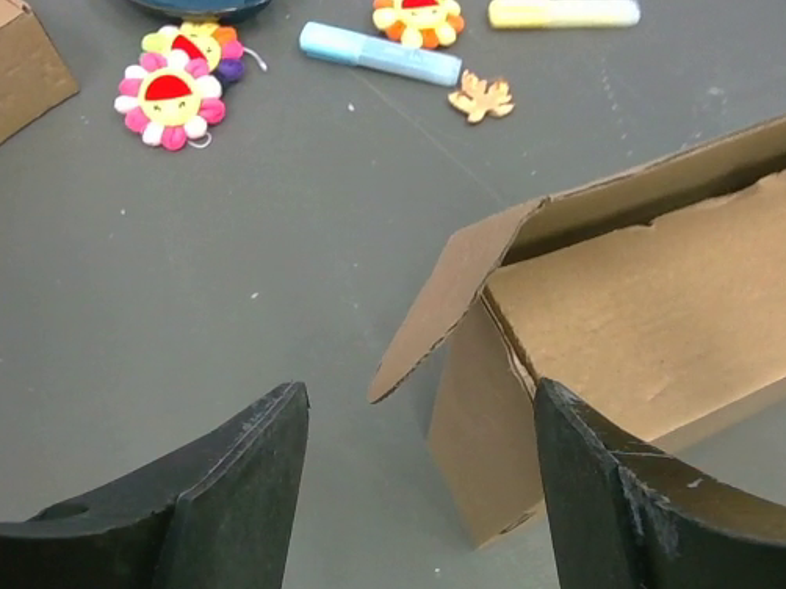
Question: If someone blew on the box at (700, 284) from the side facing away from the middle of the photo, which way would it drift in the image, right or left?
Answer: Left

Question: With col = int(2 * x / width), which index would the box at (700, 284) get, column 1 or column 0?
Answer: Column 1

